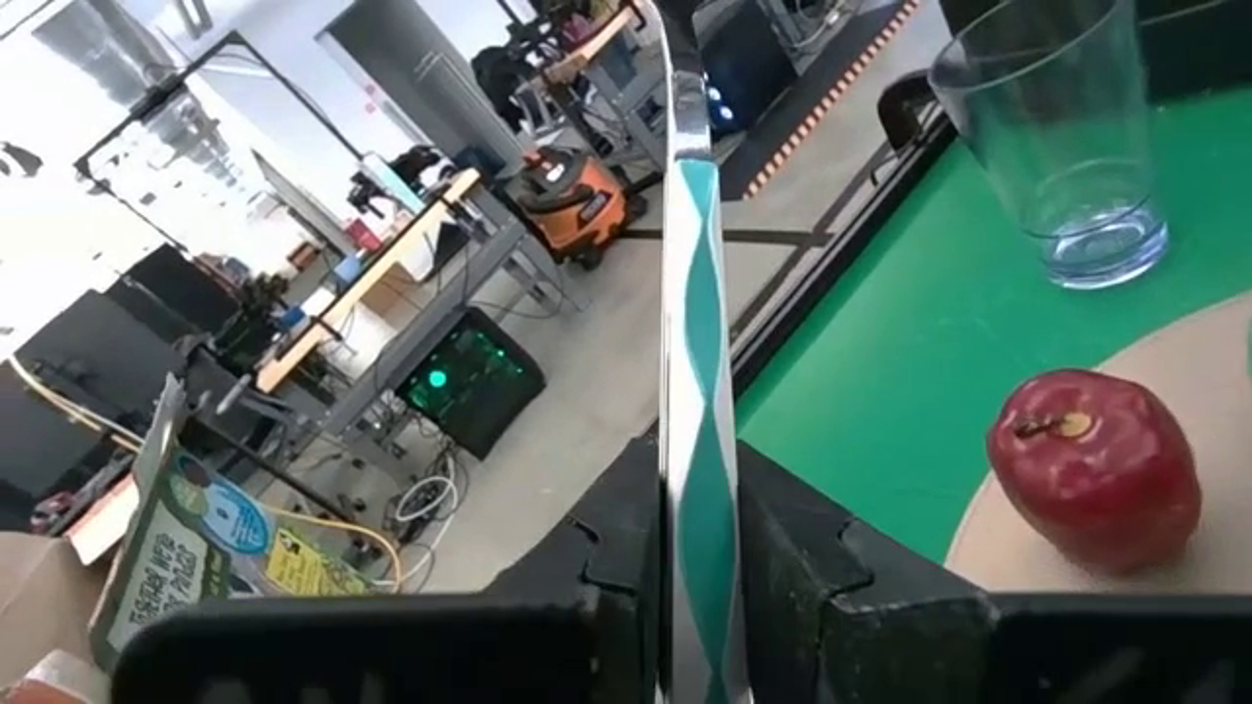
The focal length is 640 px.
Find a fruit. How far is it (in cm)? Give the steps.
Position in the image: (1088, 450)
Edge pixels: (1038, 531), (1162, 406)
Size in pixels = sqrt((1162 - 1038)^2 + (531 - 406)^2) = 176 px
Physical size: about 6.0 cm
Depth = focal length * physical size / size in pixels = 640 * 6.0 / 176 = 21.8 cm
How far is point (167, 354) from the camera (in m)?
2.570
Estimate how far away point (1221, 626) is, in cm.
3.5
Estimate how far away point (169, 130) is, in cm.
303.3
